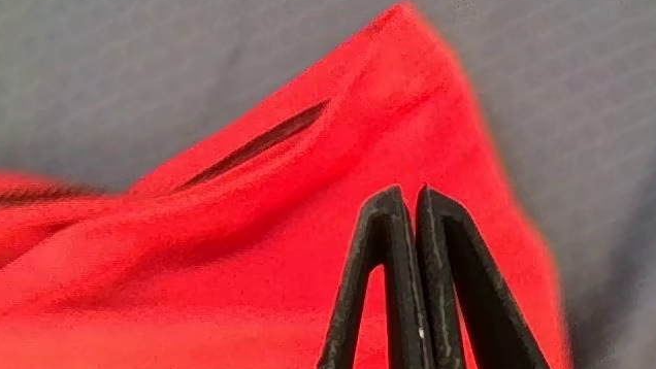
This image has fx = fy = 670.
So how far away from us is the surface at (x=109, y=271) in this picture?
About 192 mm

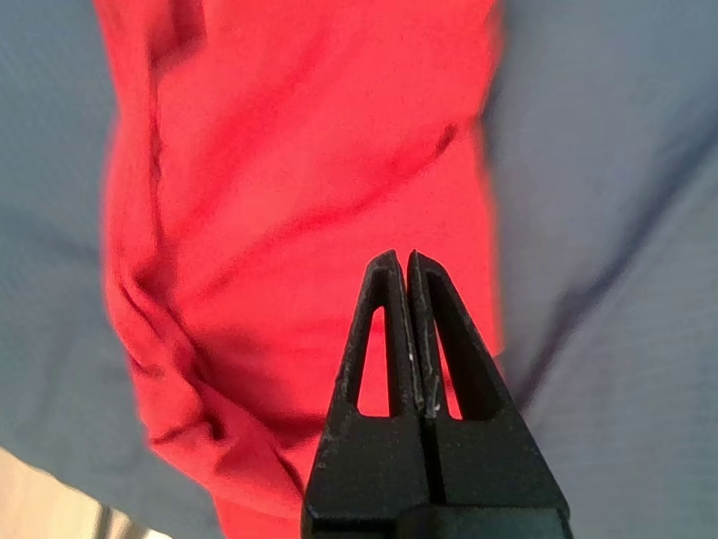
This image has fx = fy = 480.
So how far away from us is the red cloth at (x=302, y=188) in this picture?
About 190 mm

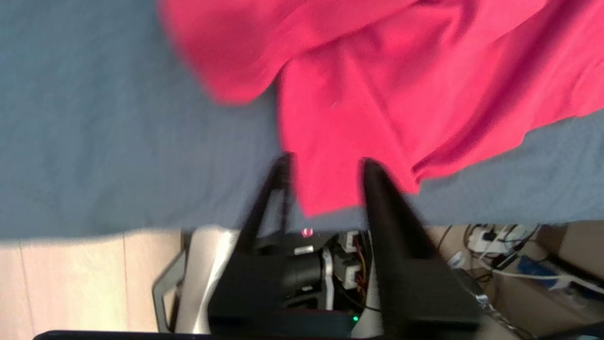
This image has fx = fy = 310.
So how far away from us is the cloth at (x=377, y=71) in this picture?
About 184 mm

